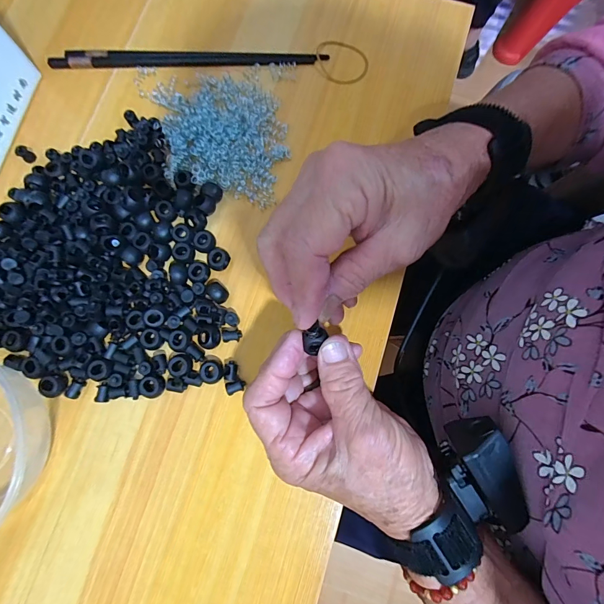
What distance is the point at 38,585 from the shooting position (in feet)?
0.79

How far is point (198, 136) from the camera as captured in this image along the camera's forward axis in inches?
11.22

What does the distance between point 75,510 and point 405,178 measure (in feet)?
1.01

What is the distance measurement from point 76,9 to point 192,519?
0.46 m

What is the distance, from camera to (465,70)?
0.91 metres

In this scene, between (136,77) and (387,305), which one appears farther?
(136,77)

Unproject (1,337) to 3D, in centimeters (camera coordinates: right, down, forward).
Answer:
(-22.4, 2.7, 25.9)

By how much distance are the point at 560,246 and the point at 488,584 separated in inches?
10.36

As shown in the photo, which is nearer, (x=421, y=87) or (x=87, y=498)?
(x=87, y=498)

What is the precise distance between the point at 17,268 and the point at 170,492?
0.20 m

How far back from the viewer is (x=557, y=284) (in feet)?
0.81

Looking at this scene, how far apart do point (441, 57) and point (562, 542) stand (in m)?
0.39

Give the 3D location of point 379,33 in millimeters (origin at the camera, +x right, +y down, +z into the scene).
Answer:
(74, -257, 333)

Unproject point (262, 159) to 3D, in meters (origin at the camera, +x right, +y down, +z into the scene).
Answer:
(-0.034, -0.121, 0.295)

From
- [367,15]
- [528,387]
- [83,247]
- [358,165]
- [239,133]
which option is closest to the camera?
[358,165]

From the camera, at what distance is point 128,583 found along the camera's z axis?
24.0 centimetres

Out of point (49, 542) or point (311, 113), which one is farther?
point (311, 113)

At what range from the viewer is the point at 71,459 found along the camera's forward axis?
0.26 metres

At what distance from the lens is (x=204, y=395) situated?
0.861ft

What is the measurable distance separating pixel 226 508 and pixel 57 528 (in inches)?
4.73

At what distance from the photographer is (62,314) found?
0.840ft

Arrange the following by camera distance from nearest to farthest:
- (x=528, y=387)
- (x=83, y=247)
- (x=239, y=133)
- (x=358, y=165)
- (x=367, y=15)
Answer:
1. (x=358, y=165)
2. (x=528, y=387)
3. (x=83, y=247)
4. (x=239, y=133)
5. (x=367, y=15)

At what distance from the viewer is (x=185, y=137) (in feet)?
0.94
